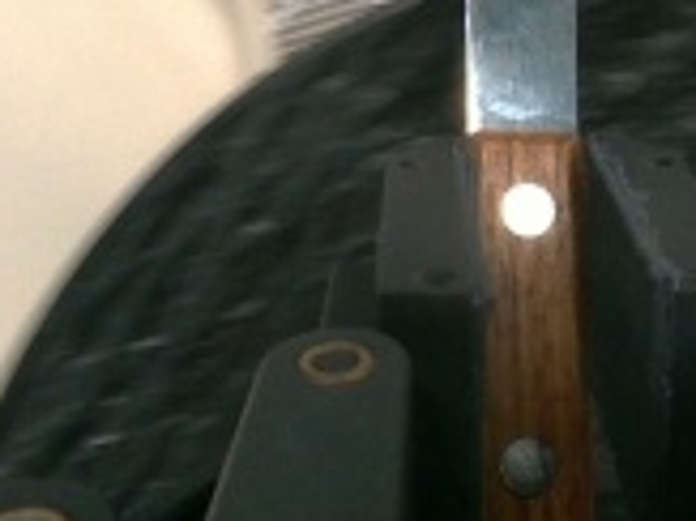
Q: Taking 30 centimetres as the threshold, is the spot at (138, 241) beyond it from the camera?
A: No
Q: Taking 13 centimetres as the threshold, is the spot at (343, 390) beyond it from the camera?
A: No
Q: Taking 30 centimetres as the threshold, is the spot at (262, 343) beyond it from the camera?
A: No
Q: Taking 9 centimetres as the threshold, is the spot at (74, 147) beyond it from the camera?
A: Yes
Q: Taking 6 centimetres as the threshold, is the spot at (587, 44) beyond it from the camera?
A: Yes
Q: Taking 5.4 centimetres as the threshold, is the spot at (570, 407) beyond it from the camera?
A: Yes
